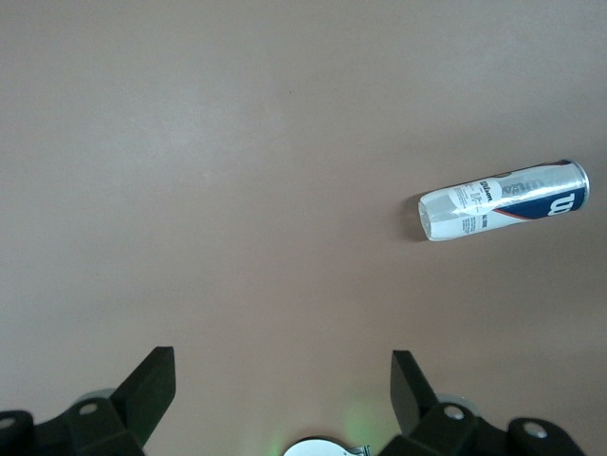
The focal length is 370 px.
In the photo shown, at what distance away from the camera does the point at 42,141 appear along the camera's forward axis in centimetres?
57.5

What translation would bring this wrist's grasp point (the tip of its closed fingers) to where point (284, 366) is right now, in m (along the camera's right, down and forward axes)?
(-0.030, 0.179, 0.498)

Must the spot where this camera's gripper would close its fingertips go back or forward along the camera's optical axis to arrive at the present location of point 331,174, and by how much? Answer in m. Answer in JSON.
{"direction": "forward", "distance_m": 0.404}

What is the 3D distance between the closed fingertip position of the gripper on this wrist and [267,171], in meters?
0.439

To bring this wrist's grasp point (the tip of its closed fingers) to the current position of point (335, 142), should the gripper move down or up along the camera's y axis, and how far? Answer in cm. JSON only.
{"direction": "up", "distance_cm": 19.8}

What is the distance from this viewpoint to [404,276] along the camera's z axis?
608 millimetres

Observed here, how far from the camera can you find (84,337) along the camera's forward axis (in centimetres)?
66.6

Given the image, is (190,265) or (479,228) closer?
(479,228)

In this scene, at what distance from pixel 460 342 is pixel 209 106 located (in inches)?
22.33

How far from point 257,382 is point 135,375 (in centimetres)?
59.6

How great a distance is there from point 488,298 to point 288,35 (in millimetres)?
520

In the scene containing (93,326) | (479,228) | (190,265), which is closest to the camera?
(479,228)

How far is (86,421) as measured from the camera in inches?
3.87

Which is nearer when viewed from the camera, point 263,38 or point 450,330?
point 263,38

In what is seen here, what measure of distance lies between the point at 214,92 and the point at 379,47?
0.248 m

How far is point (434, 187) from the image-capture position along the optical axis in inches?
22.34

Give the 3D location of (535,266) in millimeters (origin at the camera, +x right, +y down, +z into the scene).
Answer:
(373, 56, 594)

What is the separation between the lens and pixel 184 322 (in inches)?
25.51

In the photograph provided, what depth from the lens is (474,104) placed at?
1.752 ft

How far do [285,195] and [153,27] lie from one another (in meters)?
0.308

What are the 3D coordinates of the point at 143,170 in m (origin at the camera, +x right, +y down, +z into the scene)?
(-0.258, -0.097, 0.579)

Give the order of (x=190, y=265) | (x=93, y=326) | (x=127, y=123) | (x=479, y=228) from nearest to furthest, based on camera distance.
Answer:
(x=479, y=228) → (x=127, y=123) → (x=190, y=265) → (x=93, y=326)

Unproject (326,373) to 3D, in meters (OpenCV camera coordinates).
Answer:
(0.037, 0.256, 0.663)

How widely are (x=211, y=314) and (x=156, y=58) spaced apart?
1.366 feet

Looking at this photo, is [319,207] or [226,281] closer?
[319,207]

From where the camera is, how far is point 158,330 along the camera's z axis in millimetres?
655

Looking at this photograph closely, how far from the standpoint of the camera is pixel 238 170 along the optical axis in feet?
1.880
